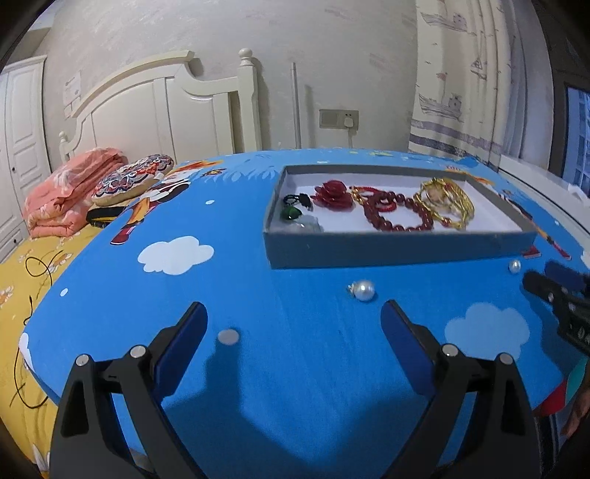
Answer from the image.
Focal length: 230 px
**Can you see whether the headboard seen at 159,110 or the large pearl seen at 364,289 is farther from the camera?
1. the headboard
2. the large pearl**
1

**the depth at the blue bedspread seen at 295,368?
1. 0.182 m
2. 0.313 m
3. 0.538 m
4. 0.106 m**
4

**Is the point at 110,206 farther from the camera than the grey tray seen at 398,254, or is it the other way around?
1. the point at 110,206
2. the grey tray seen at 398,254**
1

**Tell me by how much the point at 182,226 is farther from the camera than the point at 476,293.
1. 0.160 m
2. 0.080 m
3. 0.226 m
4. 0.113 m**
4

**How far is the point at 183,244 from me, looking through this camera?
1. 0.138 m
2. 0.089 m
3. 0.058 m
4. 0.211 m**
4

